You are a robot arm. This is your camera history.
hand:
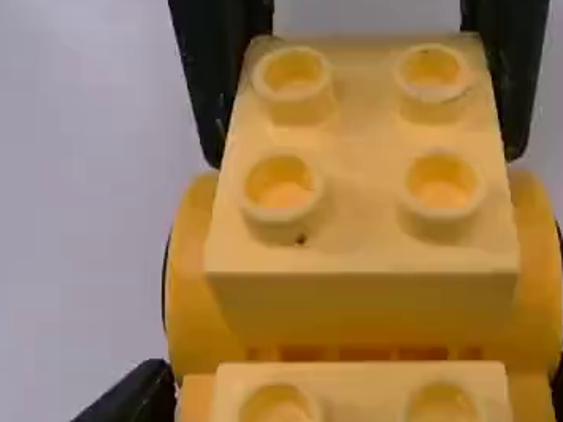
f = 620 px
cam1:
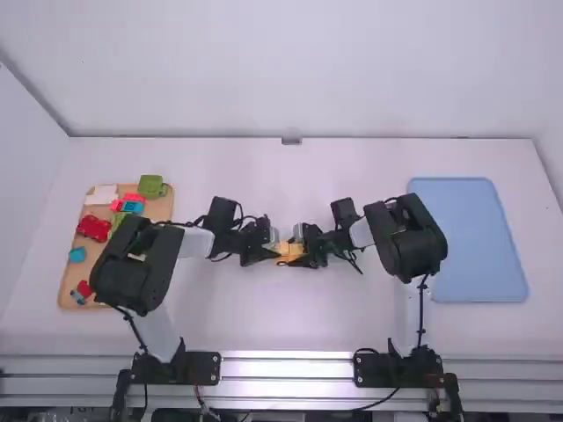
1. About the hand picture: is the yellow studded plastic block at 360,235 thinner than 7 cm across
yes
